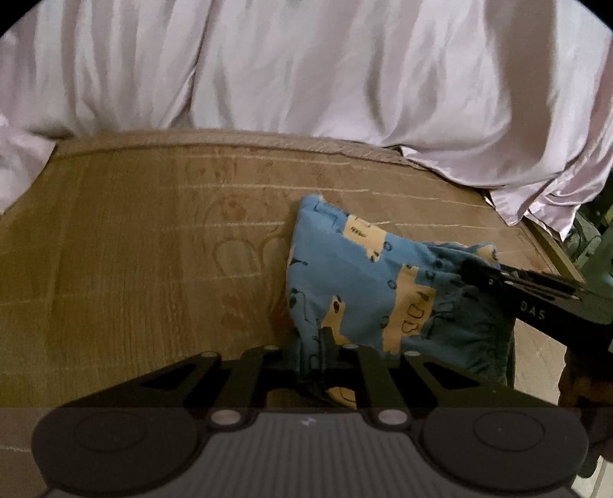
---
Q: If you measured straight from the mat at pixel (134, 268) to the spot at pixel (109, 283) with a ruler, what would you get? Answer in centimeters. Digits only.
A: 2.5
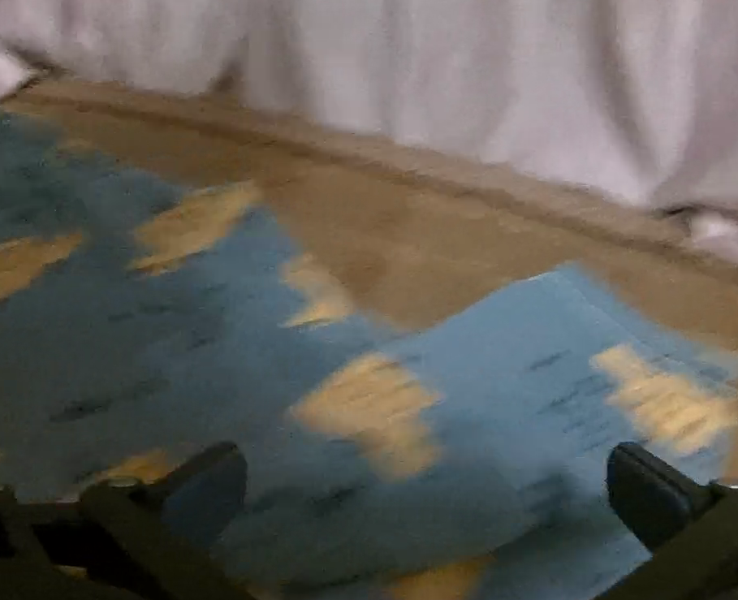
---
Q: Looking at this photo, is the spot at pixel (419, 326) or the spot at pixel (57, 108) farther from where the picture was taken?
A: spot at pixel (57, 108)
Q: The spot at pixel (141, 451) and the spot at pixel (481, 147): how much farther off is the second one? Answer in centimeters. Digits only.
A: 25.2
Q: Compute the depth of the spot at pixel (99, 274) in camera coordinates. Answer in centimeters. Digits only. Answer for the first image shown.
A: 17.9
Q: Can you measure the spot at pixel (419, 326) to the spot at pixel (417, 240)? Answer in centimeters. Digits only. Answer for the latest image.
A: 8.1
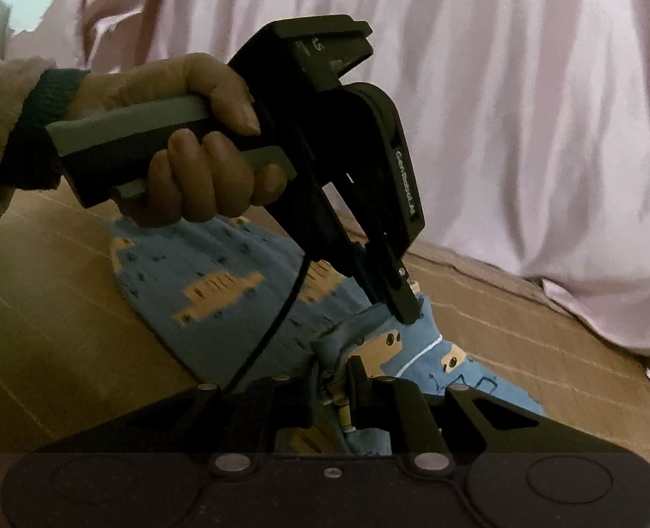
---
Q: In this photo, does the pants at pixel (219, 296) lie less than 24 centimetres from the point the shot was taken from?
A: no
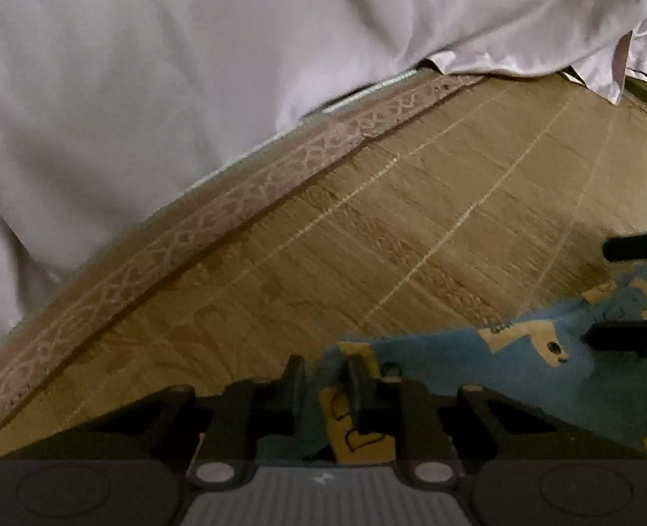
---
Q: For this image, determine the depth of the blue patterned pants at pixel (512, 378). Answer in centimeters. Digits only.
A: 16.3
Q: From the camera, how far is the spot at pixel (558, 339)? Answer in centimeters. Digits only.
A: 17.5
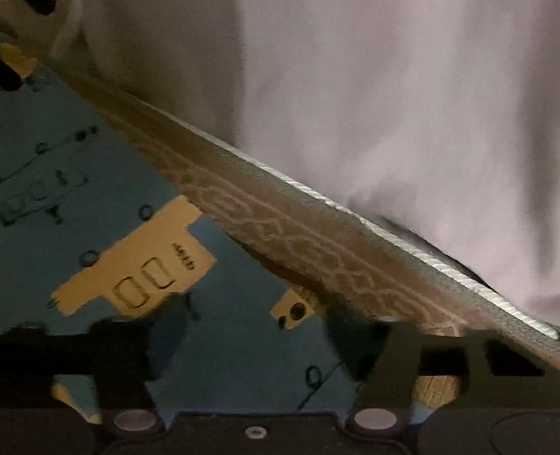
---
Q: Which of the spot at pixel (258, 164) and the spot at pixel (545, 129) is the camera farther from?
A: spot at pixel (258, 164)
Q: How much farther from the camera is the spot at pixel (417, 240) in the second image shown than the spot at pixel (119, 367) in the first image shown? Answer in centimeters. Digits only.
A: 22.0
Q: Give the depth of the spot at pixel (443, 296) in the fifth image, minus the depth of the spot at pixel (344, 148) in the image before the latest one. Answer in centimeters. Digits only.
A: -8.1
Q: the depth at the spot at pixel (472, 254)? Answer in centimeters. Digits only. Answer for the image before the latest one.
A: 22.4
